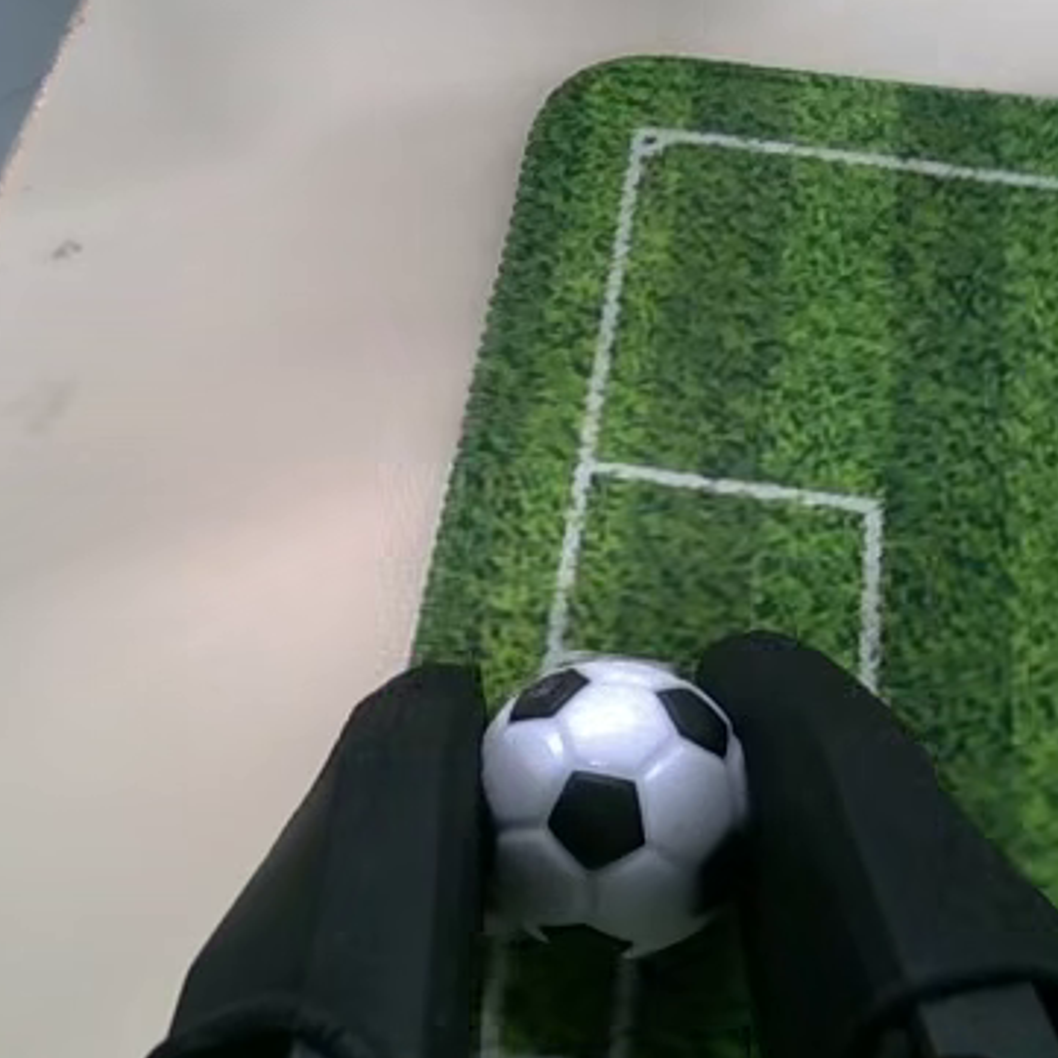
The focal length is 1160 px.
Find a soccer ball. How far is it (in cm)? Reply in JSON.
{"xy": [611, 804], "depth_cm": 8.0}
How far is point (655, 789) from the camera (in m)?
0.080
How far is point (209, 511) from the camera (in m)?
0.123
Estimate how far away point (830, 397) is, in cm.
12.1
